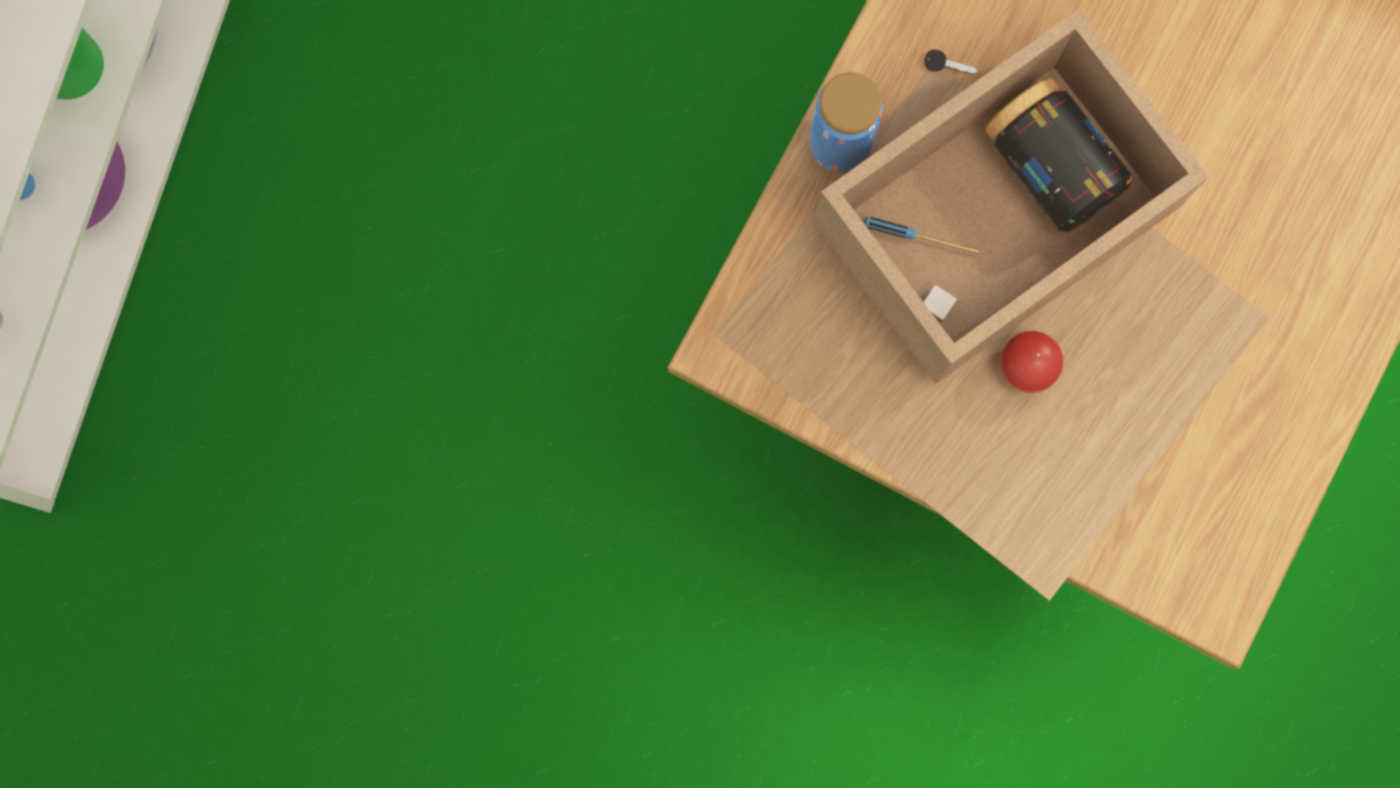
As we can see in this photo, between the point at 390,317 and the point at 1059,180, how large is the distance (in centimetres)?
116.2

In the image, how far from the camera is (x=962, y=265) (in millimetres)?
1993

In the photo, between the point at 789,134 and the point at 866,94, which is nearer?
the point at 866,94

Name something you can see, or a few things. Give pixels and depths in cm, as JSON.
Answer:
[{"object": "cube", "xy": [939, 303], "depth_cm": 196.2}, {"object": "screwdriver", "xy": [904, 232], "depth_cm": 198.6}]

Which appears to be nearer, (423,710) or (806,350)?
(806,350)

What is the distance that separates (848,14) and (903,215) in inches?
36.64

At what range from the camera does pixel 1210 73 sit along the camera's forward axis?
2.027m

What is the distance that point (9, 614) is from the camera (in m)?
2.730

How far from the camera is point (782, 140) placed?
9.289 feet

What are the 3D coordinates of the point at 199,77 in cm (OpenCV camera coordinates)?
(-69.8, -44.1, 283.2)

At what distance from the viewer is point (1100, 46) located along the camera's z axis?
190.5 cm

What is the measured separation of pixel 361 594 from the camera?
8.972 ft

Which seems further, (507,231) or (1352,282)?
(507,231)

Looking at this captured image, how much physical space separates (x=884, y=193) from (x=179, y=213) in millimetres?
1215

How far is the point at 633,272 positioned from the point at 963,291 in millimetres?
888

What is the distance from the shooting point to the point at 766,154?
282.8 centimetres

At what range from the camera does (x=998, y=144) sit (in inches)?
77.05

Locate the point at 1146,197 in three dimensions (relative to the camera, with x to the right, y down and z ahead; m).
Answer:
(0.440, -0.194, 2.003)
